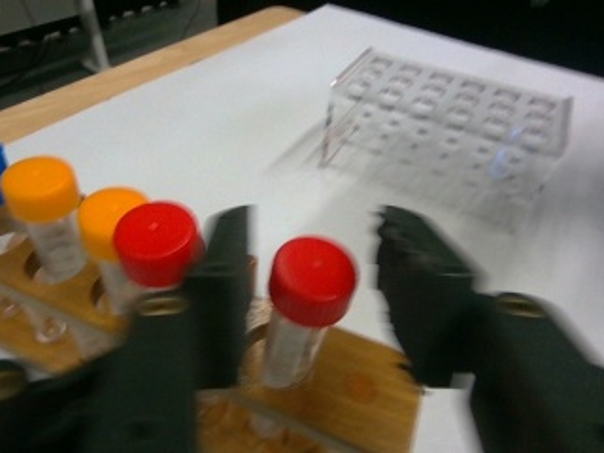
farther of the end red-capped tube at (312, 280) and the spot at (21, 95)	the spot at (21, 95)
